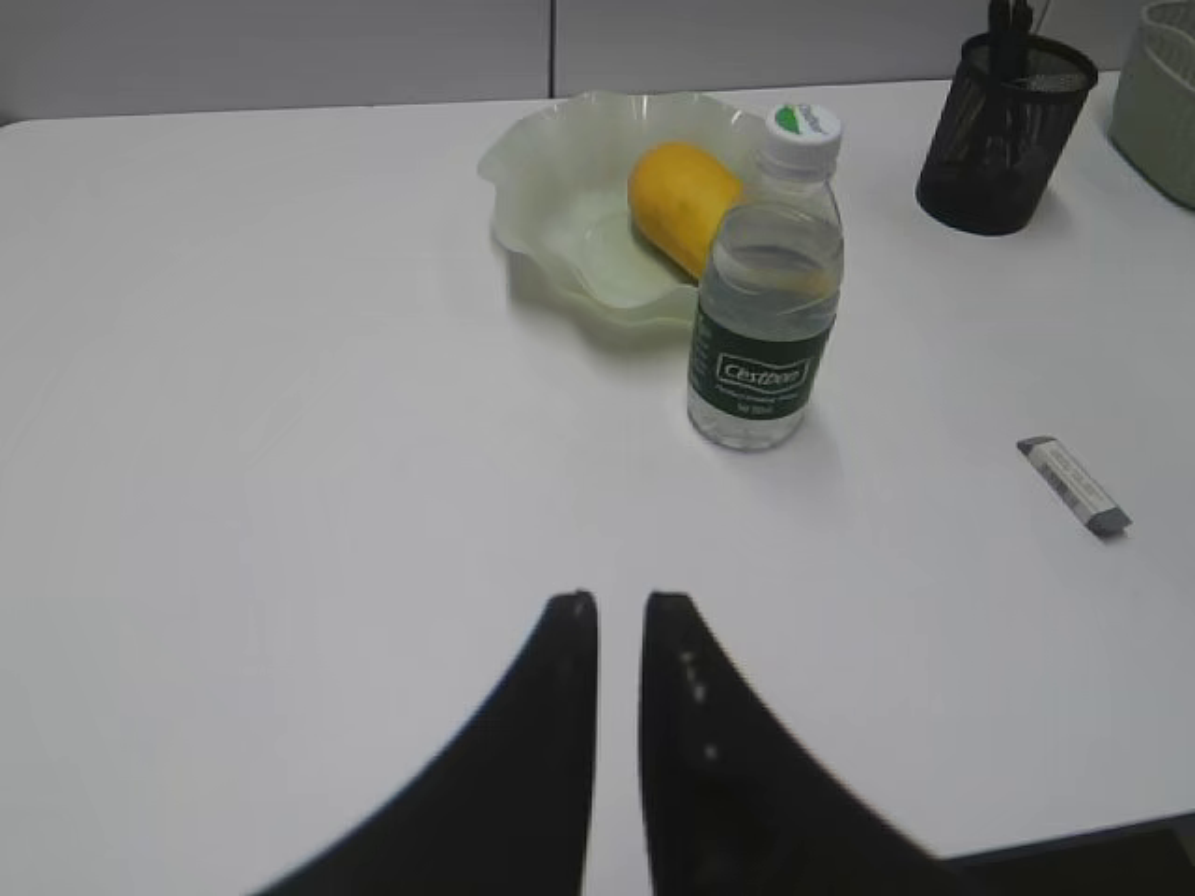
Q1. Edge to edge, how wide is the white cap at (803,140)? Report lengths in cm.
A1. Close to 2.9 cm.

Q2. Edge to edge, how wide is the bottle at (773,269)? Report lengths in cm.
A2. Close to 5.7 cm.

Q3. Along the viewing direction, how far away is the white cap at (803,140)? Report lengths in cm.
A3. 35.2 cm.

